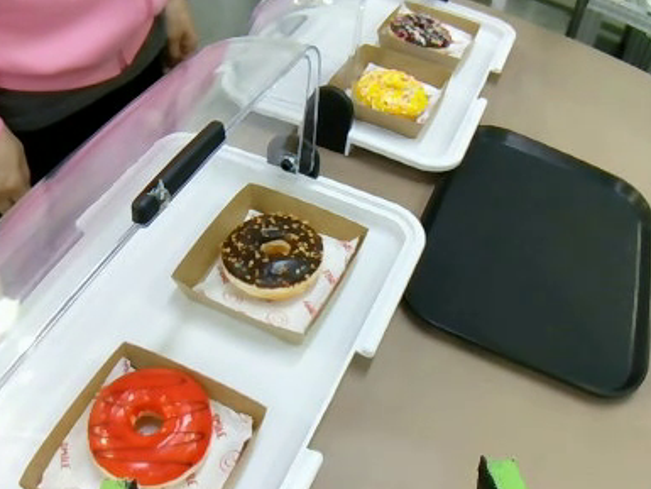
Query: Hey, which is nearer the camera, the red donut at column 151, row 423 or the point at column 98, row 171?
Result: The point at column 98, row 171.
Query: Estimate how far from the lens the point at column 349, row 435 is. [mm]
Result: 468 millimetres.
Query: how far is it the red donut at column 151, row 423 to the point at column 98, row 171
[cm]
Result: 18.9 centimetres.
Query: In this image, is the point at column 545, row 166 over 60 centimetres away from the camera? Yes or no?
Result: Yes.
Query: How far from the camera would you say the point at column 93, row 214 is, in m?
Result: 0.329 metres.
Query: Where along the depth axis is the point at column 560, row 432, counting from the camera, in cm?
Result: 49.2 centimetres.
